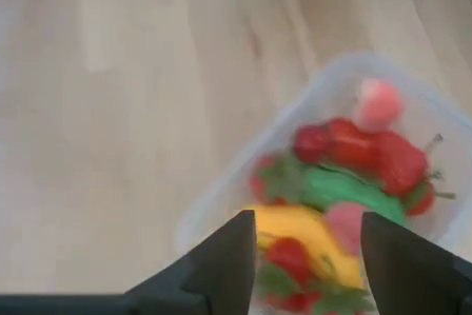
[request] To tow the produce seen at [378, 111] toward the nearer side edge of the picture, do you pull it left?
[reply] no
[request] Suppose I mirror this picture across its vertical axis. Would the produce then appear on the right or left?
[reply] left
